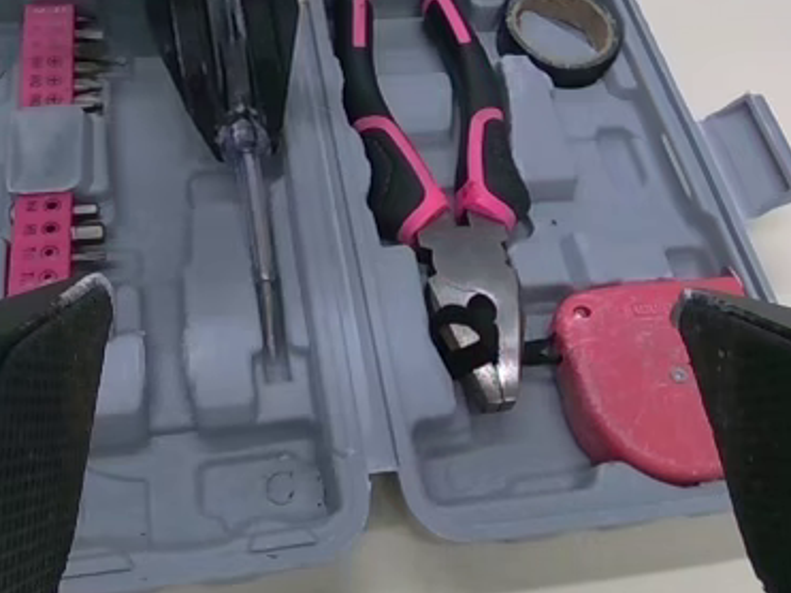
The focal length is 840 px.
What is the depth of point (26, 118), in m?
0.24
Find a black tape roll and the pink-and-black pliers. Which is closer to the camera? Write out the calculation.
Black tape roll: pixel (559, 7), depth ~ 30.0 cm
Pink-and-black pliers: pixel (459, 233), depth ~ 24.0 cm
Compare the depths: 24.0 < 30.0
Closer to the camera: pink-and-black pliers
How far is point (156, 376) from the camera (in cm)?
21.6
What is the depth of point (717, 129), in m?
0.26
